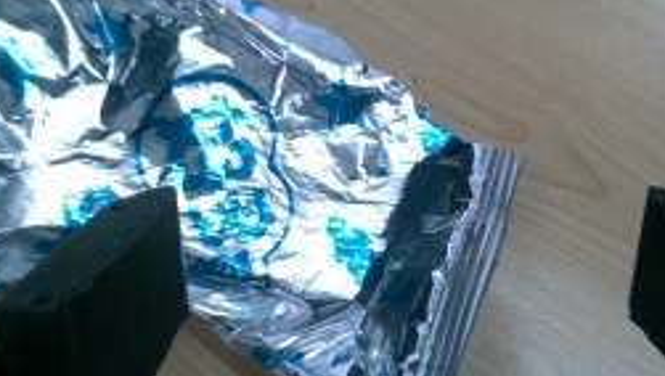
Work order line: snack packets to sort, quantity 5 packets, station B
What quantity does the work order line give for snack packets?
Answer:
5 packets
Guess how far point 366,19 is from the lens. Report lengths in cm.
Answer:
17.3
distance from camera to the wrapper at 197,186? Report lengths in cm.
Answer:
13.6
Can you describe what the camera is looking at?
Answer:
A crumpled, shiny silver wrapper with blue printed markings lies on a light wood-grain surface. Two black gripper fingers show at the left and right edges of the view.
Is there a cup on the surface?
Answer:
No, there's no cup in view.
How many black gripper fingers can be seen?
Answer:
There are two black gripper fingers in view.
